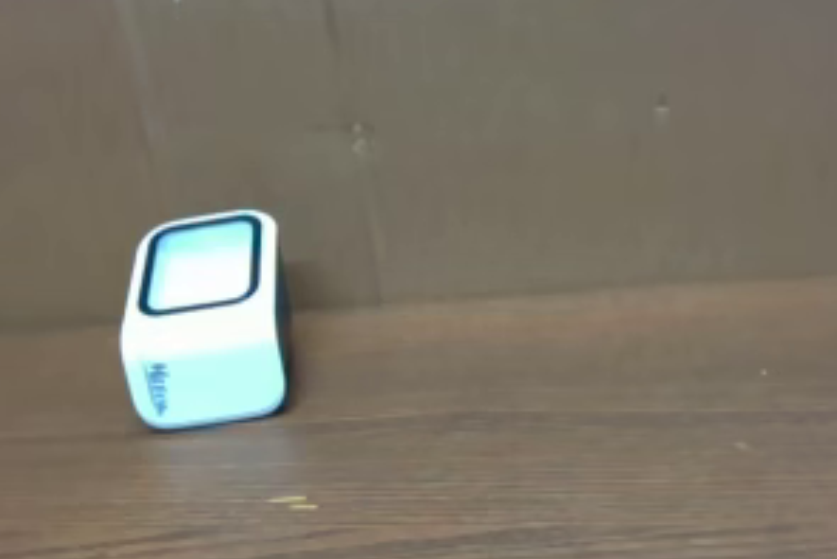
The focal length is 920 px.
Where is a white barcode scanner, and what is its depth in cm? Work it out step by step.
Pixel: (205, 327)
Edges: (124, 332), (286, 308)
Size in the image = √((286 - 124)² + (332 - 308)²) = 164 px
True size ≈ 9.4 cm
Depth = focal length · true size / size in the image = 920 · 9.4 / 164 = 52.7 cm
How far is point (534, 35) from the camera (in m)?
0.556
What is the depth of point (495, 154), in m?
0.596
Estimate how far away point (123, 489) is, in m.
0.488
